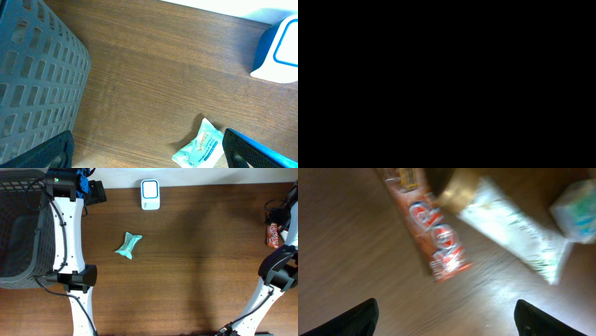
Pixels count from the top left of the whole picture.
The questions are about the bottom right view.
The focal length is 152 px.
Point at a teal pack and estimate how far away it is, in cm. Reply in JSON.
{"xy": [577, 210], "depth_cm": 20.4}
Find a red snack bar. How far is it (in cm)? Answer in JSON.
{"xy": [437, 238], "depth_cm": 18.2}
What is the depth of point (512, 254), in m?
0.224
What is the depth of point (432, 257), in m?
0.189
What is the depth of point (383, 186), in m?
0.176
